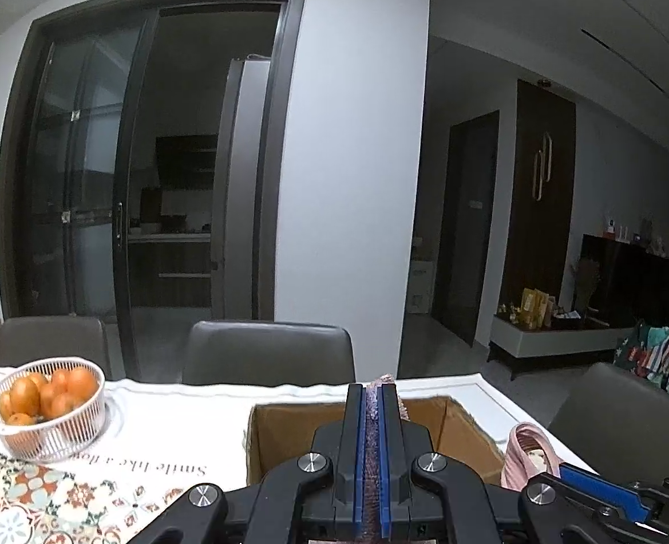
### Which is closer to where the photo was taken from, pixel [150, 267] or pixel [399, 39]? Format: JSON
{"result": "pixel [399, 39]"}

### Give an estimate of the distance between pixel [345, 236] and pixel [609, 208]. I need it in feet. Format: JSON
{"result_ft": 9.0}

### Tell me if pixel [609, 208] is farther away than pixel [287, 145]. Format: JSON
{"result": true}

